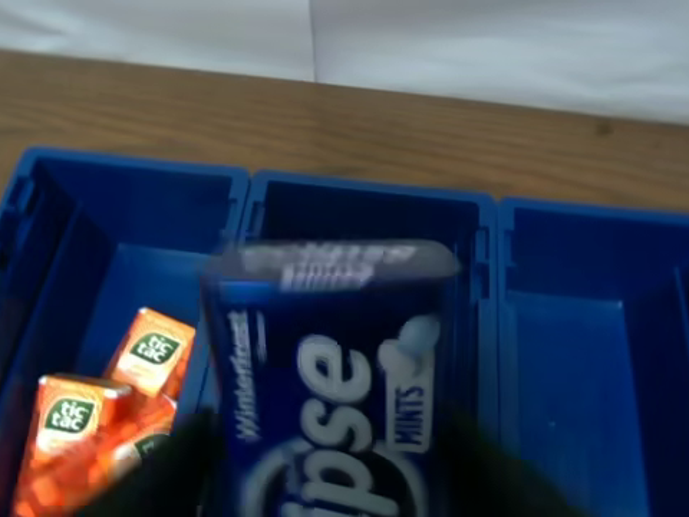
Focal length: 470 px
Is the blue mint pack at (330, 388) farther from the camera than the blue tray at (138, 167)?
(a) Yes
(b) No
b
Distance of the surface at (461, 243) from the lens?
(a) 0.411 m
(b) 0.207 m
b
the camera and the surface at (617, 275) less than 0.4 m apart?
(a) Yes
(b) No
a
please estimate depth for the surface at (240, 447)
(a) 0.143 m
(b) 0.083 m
b
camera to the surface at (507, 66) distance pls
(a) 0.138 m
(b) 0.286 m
b
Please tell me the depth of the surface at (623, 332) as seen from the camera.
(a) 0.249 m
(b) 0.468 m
a
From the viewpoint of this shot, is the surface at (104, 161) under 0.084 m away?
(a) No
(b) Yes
a
